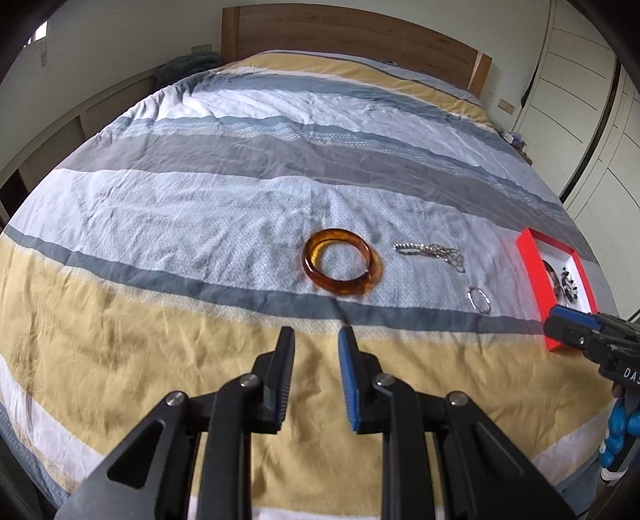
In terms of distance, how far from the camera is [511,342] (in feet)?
0.707

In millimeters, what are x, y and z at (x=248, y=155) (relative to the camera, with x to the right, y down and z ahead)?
(-112, -186, 361)

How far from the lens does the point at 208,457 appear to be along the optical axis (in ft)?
0.141

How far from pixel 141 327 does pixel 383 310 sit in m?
0.227

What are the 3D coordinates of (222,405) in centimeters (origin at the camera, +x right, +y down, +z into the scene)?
(-2.9, 4.1, 6.3)

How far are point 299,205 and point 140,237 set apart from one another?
0.199 metres

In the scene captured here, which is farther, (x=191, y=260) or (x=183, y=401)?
(x=191, y=260)

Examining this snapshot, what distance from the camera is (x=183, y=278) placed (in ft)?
0.703

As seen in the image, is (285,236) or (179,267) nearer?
(179,267)

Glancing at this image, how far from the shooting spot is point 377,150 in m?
0.430

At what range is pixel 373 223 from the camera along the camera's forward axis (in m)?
0.288

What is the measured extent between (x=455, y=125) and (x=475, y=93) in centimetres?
96.7

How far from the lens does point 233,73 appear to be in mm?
845

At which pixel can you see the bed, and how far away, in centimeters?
[120,352], 15.8 centimeters

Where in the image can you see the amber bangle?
[341, 267]

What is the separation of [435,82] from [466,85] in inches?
16.65

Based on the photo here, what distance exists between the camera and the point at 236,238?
0.251 metres

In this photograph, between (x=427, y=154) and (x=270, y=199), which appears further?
(x=427, y=154)

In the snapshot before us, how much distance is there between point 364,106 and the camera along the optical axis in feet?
2.093
